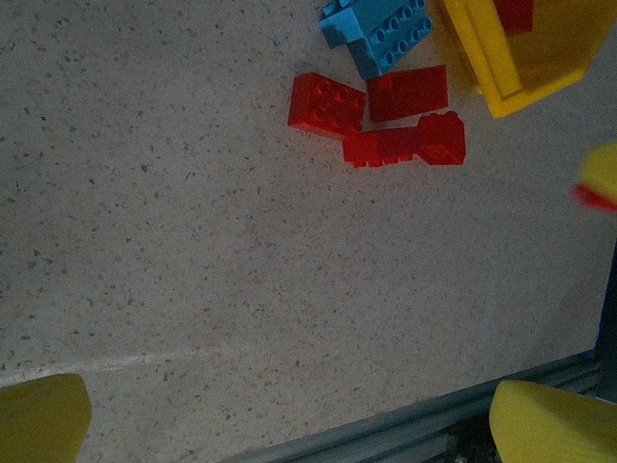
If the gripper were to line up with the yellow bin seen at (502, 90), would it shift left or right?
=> right
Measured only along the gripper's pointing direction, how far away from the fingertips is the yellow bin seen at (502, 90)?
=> 29.2 cm
